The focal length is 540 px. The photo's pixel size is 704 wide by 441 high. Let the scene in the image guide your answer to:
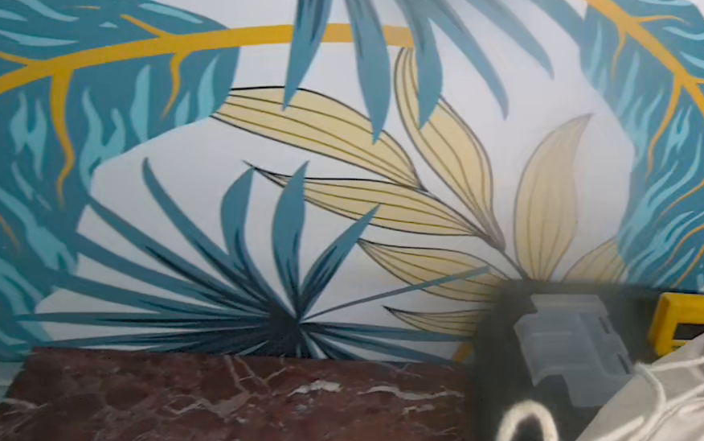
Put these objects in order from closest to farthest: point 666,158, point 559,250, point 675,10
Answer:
point 675,10
point 666,158
point 559,250

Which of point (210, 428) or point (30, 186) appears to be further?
point (210, 428)

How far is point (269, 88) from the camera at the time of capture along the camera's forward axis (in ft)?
1.642

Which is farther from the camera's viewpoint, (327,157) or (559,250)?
(559,250)

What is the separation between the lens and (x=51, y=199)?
55.8cm

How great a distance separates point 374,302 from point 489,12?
326mm

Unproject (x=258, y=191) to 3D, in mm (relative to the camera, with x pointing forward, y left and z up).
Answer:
(556, 80, 27)

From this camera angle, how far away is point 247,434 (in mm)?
590

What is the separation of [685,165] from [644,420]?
420mm

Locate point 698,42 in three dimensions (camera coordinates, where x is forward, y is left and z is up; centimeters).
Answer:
(47.1, -34.5, 16.8)

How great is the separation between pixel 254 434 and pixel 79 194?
0.267 metres

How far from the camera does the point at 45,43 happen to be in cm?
48.3

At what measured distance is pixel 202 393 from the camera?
2.049ft

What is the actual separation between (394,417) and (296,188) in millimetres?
263

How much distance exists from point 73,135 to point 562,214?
467 mm

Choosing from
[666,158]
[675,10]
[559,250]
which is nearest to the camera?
[675,10]

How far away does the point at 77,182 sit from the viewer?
549mm

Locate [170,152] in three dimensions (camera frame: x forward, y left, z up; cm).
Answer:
(53.3, 14.9, 5.7)

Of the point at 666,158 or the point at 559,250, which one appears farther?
the point at 559,250

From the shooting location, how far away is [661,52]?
0.477 meters

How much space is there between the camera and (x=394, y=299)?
0.633 m

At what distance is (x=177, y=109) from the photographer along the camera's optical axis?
511mm

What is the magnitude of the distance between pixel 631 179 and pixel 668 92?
0.100 m
